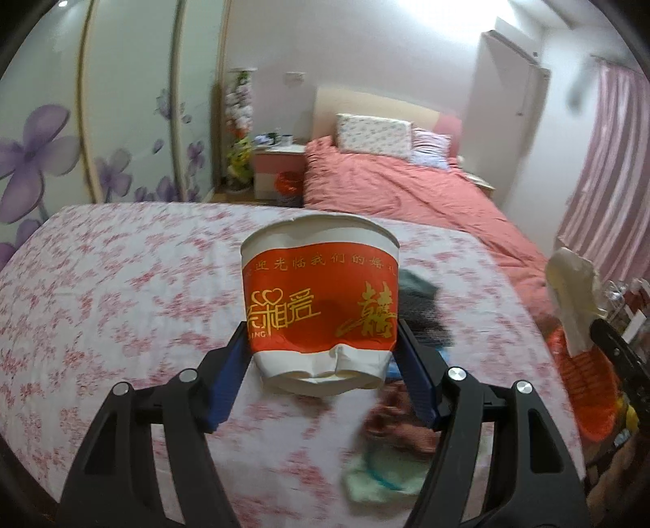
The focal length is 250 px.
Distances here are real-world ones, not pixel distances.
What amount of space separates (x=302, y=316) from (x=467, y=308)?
1.054ft

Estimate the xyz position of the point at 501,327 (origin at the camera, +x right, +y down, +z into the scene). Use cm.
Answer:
(27.0, 9.4, 30.1)

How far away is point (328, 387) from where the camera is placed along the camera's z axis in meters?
0.093

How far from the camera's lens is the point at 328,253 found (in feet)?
0.368

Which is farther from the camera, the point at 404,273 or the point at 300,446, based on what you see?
the point at 404,273

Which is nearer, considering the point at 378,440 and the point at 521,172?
the point at 378,440

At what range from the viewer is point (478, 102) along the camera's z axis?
5.914 feet

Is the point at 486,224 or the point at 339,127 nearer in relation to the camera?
the point at 486,224

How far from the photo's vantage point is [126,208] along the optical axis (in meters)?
0.434

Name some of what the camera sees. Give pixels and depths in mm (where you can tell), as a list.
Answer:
- brown cloth [402, 422]: 171 mm
- floral table [101, 292]

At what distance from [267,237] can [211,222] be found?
13.73 inches

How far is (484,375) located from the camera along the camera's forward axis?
0.782ft

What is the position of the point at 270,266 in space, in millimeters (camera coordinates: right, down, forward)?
(-25, 0, 116)

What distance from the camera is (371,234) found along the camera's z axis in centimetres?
11.8

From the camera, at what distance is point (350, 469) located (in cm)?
15.6

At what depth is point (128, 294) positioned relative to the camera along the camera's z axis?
0.261 m

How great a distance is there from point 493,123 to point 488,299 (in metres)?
2.755

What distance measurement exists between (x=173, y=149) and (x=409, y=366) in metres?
1.699
